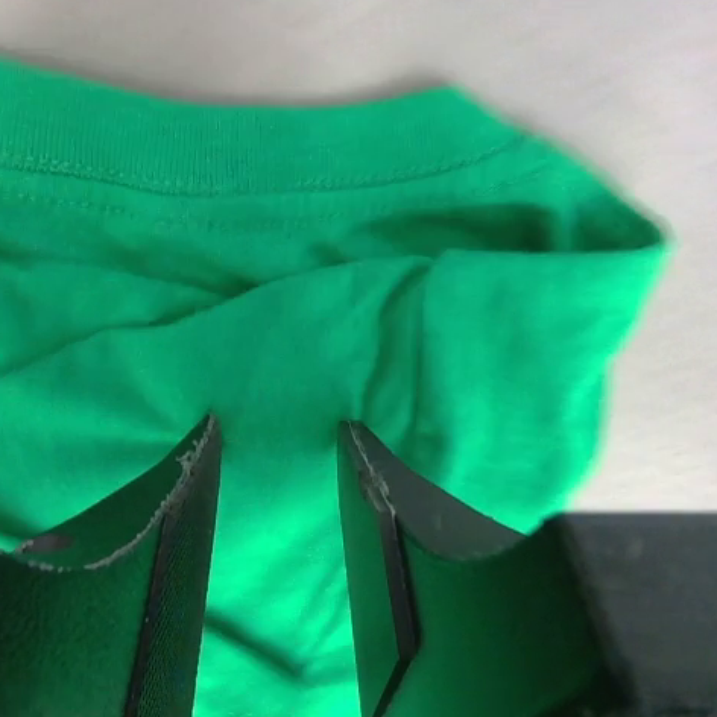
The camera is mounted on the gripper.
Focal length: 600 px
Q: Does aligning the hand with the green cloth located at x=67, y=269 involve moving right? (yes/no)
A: no
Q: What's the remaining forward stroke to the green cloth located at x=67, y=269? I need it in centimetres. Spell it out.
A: two centimetres
